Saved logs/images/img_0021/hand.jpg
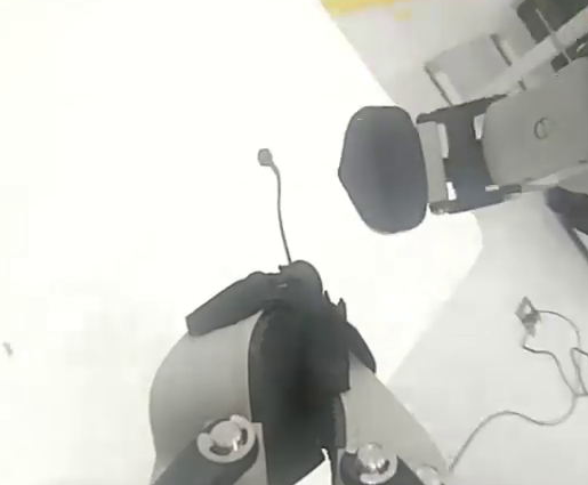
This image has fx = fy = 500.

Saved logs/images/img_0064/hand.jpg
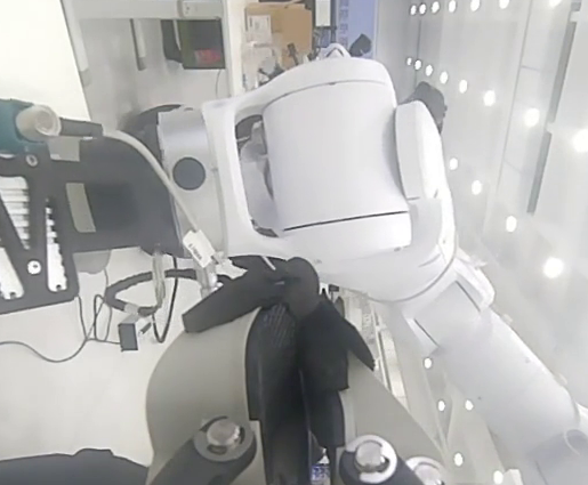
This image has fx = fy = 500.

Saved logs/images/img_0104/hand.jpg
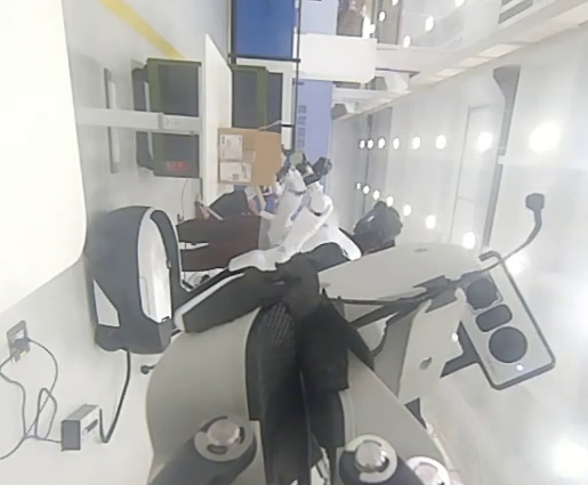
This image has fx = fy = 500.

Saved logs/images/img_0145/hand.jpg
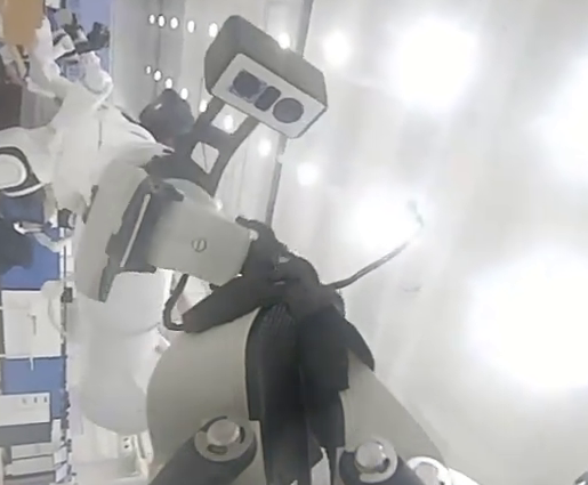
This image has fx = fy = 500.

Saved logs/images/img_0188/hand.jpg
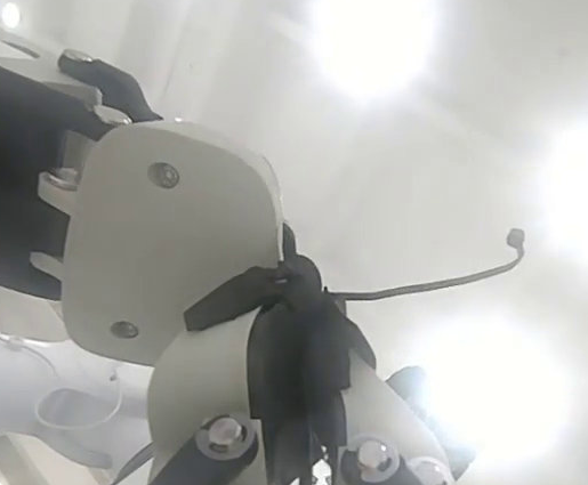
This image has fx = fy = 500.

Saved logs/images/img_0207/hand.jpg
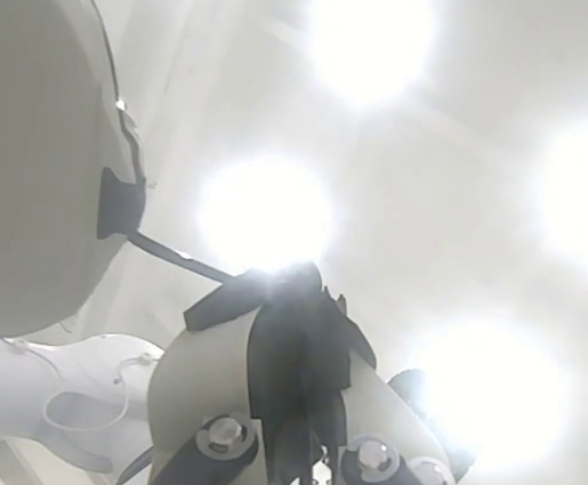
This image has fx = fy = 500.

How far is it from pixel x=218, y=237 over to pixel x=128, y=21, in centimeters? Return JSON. {"value_cm": 200.2}
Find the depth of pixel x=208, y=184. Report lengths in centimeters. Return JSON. {"value_cm": 484.5}
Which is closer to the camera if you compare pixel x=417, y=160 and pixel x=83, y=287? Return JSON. {"value": "pixel x=83, y=287"}
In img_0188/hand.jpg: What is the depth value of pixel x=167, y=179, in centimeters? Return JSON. {"value_cm": 11.0}
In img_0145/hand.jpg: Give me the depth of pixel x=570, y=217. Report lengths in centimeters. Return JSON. {"value_cm": 413.6}
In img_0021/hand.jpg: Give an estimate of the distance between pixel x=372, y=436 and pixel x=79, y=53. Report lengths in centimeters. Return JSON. {"value_cm": 42.6}
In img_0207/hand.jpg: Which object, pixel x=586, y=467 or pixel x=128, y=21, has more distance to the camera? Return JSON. {"value": "pixel x=128, y=21"}
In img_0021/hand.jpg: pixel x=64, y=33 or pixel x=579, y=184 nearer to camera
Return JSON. {"value": "pixel x=579, y=184"}
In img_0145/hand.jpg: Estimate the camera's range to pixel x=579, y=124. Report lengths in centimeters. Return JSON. {"value_cm": 421.3}
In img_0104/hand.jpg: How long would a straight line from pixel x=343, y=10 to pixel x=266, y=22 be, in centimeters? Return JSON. {"value_cm": 100.1}
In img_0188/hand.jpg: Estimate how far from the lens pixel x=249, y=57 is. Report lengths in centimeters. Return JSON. {"value_cm": 467.7}
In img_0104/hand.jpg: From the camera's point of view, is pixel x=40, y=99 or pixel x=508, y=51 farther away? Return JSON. {"value": "pixel x=508, y=51"}
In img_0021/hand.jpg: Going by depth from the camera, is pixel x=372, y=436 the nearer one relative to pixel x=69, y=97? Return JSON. {"value": true}
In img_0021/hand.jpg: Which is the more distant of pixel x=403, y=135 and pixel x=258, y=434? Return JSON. {"value": "pixel x=403, y=135"}
